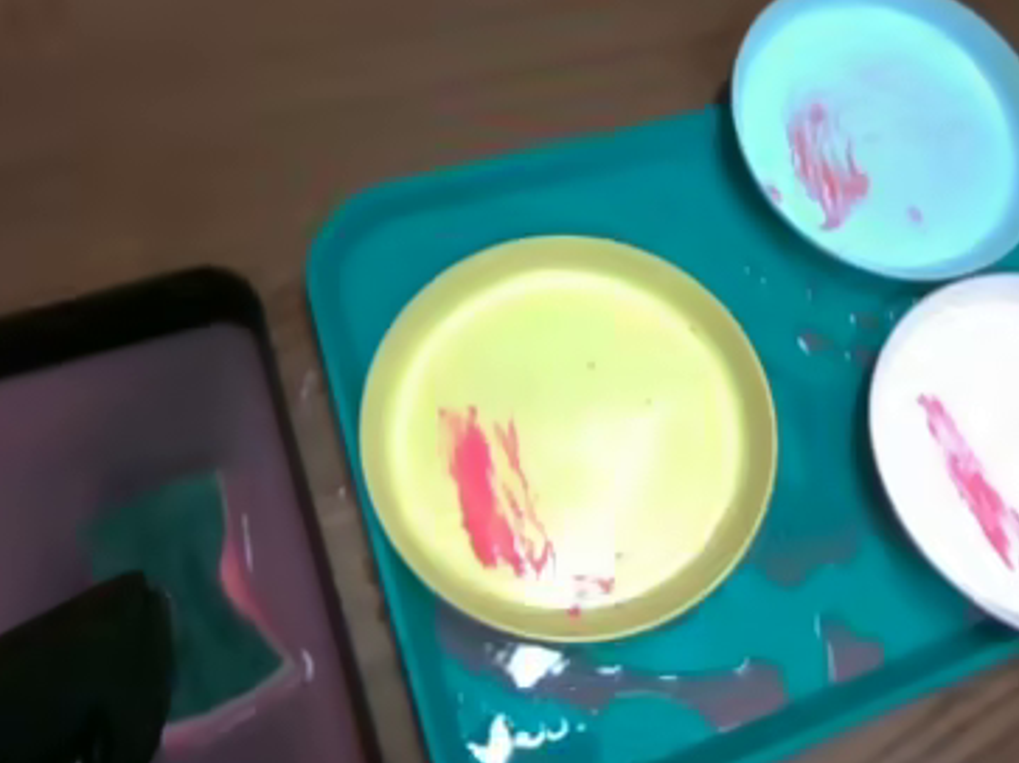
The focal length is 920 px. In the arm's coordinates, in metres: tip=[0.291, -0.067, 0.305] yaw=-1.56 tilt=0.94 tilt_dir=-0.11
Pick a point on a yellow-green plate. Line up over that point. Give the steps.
Yellow-green plate: pixel (568, 424)
Where the gripper would land: (493, 727)
Offset right in the image ≈ 0.026 m
Offset up in the image ≈ 0.129 m
Image right, in the arm's axes = (cos(yaw), sin(yaw)) = (cos(-1.56), sin(-1.56)) = (0.011, -1.000)
Image up, in the arm's axes = (-sin(yaw), cos(yaw)) = (1.000, 0.011)
Move = offset right * image right + offset up * image up = 0.026 * (0.011, -1.000) + 0.129 * (1.000, 0.011) = (0.129, -0.025) m
Target = tip + move = (0.291, -0.067) + (0.129, -0.025) = (0.420, -0.092) m
Length of the move = sqrt(0.129^2 + (-0.025)^2) = 0.131 m
Lined up before the move (within 0.02 m)? 0.131 >= 0.02, so no
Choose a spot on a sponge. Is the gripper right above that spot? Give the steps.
Sponge: pixel (155, 537)
Where the gripper would land: (493, 727)
Offset right in the image ≈ -0.136 m
Offset up in the image ≈ 0.064 m
Image right, in the arm's axes = (cos(yaw), sin(yaw)) = (cos(-1.56), sin(-1.56)) = (0.011, -1.000)
Image up, in the arm's axes = (-sin(yaw), cos(yaw)) = (1.000, 0.011)
Move = offset right * image right + offset up * image up = -0.136 * (0.011, -1.000) + 0.064 * (1.000, 0.011) = (0.063, 0.137) m
Target = tip + move = (0.291, -0.067) + (0.063, 0.137) = (0.354, 0.070) m
Length of the move = sqrt(0.063^2 + 0.137^2) = 0.151 m
Lined up (within 0.02 m)? 0.151 >= 0.02, so no
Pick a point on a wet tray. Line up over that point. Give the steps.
Wet tray: pixel (835, 629)
Where the gripper would land: (493, 727)
Offset right in the image ≈ 0.151 m
Offset up in the image ≈ 0.041 m
Image right, in the arm's axes = (cos(yaw), sin(yaw)) = (cos(-1.56), sin(-1.56)) = (0.011, -1.000)
Image up, in the arm's axes = (-sin(yaw), cos(yaw)) = (1.000, 0.011)
Move = offset right * image right + offset up * image up = 0.151 * (0.011, -1.000) + 0.041 * (1.000, 0.011) = (0.043, -0.151) m
Target = tip + move = (0.291, -0.067) + (0.043, -0.151) = (0.334, -0.218) m
Length of the move = sqrt(0.043^2 + (-0.151)^2) = 0.157 m
Lined up before the move (within 0.02 m)? 0.157 >= 0.02, so no
